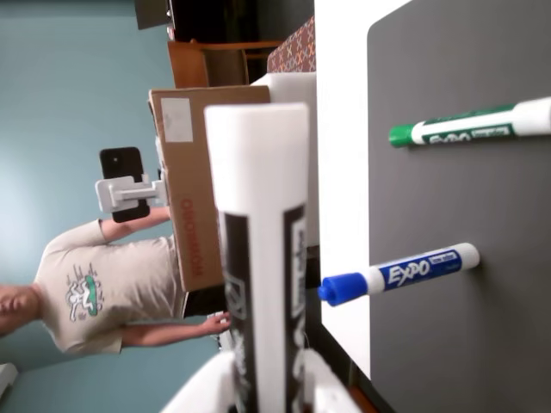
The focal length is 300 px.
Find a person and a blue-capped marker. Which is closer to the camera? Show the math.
Person: pixel (95, 289), depth ≈ 99.7 cm
Blue-capped marker: pixel (400, 274), depth ≈ 18.6 cm
Depths: 18.6 < 99.7
Closer to the camera: blue-capped marker
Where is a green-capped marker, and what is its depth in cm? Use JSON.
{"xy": [468, 126], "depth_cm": 18.5}
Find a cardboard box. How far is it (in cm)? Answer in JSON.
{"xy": [185, 181], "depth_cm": 58.7}
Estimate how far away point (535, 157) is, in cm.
16.4
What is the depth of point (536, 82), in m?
0.16
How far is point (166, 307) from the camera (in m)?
1.08
